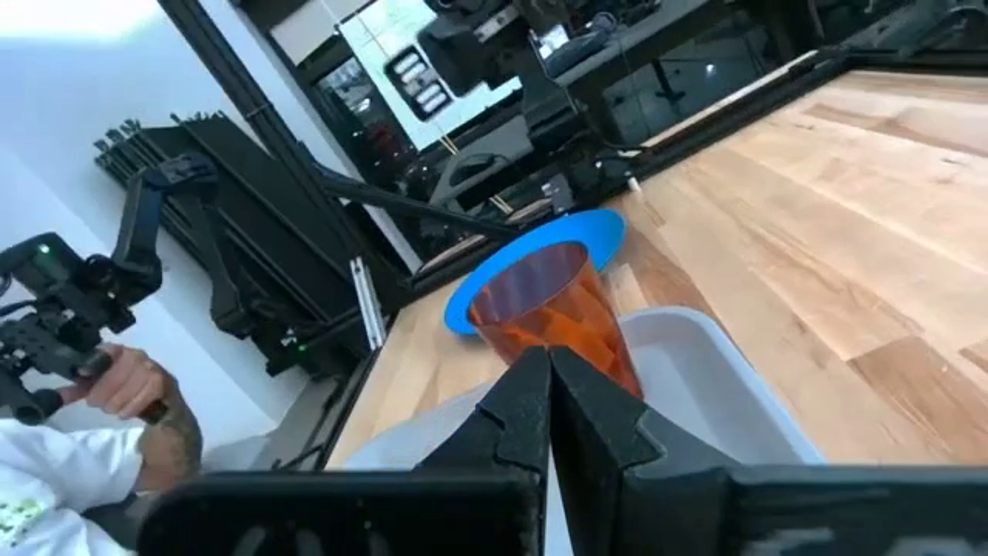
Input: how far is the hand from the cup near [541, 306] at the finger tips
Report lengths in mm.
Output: Something like 177 millimeters.
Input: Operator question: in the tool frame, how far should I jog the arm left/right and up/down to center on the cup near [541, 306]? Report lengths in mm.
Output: Shift 10 millimeters right and 58 millimeters down.
